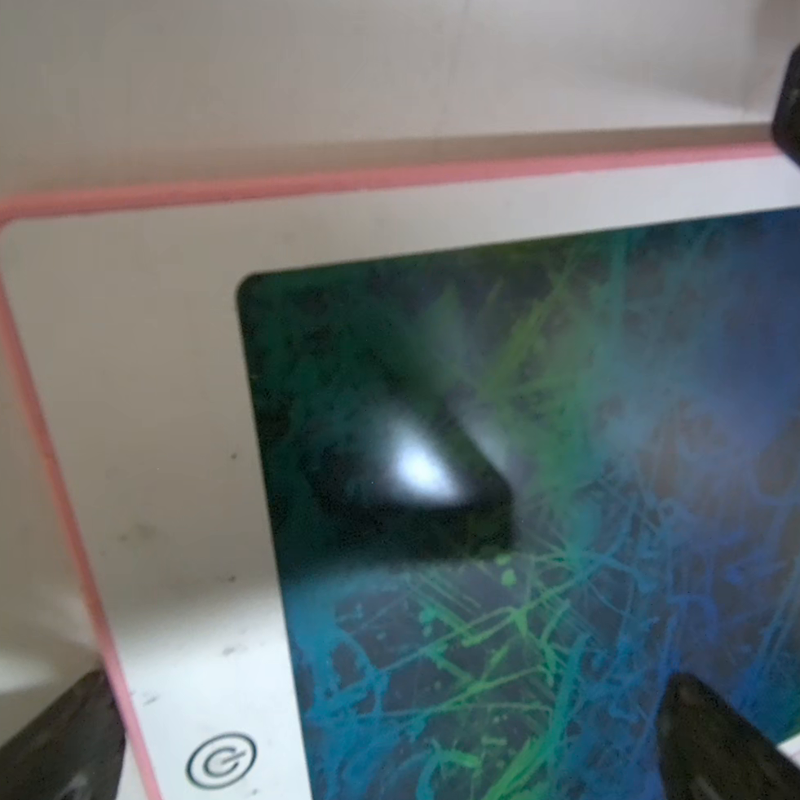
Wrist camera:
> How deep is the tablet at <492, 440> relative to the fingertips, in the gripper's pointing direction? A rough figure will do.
That'd be 2 cm.
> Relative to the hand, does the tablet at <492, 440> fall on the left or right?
That's right.
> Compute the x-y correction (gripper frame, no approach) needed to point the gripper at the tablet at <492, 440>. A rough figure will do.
The gripper should go 2 cm right and 4 cm up.
